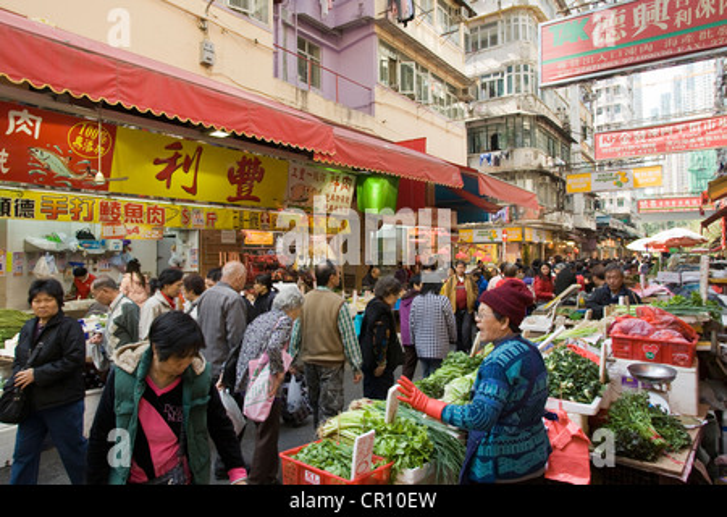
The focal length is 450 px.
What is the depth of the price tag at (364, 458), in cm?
263.1
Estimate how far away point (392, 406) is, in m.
2.951
